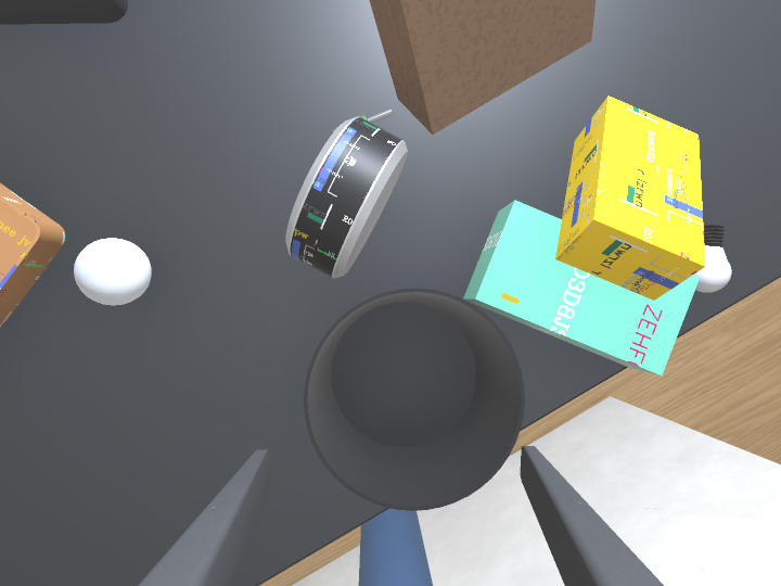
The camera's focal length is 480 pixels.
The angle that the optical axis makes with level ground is 87°.
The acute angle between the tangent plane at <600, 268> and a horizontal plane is 60°.
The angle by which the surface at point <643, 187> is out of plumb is 60°.
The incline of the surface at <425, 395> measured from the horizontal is 0°.
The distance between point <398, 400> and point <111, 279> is 181mm.
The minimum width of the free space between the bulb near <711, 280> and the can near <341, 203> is 194mm.
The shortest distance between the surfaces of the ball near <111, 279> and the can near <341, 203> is 88mm.
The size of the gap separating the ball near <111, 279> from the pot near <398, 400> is 115mm.
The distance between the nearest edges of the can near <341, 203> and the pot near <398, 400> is 19mm.
